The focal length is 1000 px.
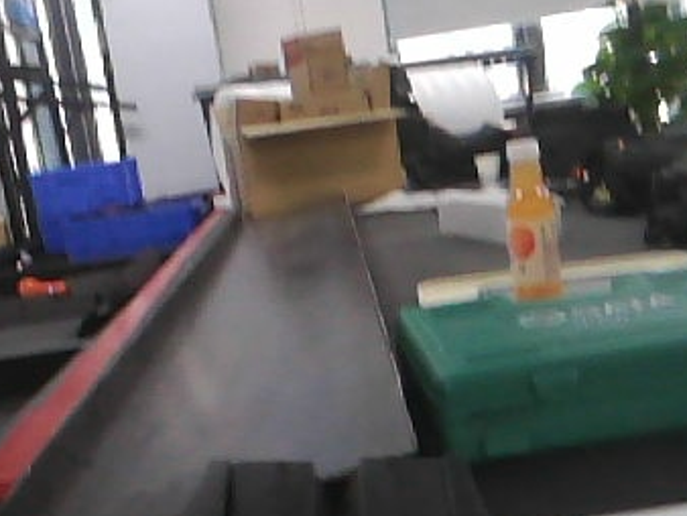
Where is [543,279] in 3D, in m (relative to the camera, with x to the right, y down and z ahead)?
(0.249, 0.027, 1.250)

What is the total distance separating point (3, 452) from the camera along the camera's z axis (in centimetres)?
100.8

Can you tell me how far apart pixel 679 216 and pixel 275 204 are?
4.523ft

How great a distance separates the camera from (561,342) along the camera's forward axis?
81.9 centimetres

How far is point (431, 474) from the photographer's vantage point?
4.45 inches

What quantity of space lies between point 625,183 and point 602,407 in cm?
128.7

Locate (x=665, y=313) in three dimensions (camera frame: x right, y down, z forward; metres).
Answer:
(0.273, 0.048, 0.856)

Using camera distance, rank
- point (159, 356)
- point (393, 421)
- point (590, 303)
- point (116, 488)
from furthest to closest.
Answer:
point (159, 356), point (590, 303), point (116, 488), point (393, 421)

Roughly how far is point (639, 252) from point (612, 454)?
794 mm

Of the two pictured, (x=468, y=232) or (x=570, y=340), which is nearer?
(x=570, y=340)

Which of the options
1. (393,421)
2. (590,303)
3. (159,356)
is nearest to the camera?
(393,421)

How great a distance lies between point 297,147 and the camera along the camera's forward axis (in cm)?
271.7

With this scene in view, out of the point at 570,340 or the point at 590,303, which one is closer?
the point at 570,340

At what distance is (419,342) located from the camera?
0.886 m

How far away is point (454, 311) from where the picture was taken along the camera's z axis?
968 millimetres

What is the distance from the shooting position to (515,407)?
0.779 meters

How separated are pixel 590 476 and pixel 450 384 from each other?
12.9 cm

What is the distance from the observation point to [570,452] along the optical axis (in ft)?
2.611

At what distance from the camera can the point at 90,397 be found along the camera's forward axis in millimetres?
977

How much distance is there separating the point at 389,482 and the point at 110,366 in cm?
101.2

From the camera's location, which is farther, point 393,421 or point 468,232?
point 468,232

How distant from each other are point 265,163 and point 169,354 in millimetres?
1517

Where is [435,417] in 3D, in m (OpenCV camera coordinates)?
(0.074, 0.128, 0.804)
